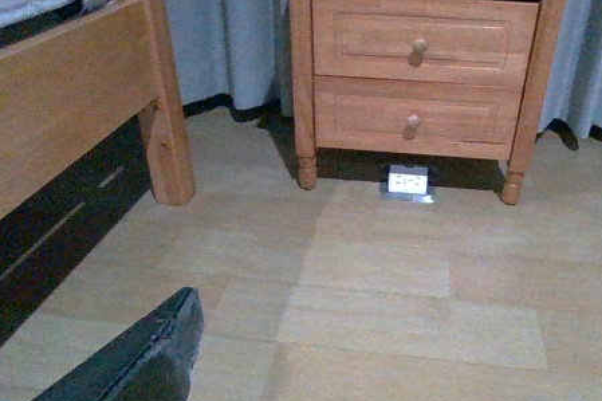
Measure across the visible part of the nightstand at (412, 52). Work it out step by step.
Actual span ≈ 44.2 cm
Endpoints: (292, 44), (551, 63)
Apparent span = √((551 - 292)² + (63 - 44)²) = 260 px
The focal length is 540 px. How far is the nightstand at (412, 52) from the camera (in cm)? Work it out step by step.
Depth = focal length × actual span / apparent span = 540 × 44.2 / 260 = 91.8 cm
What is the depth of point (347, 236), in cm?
98.4
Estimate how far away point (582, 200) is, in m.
1.110
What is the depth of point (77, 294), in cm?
83.0
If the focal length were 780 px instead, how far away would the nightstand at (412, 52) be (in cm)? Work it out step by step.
Depth = focal length × actual span / apparent span = 780 × 44.2 / 260 = 132.6 cm
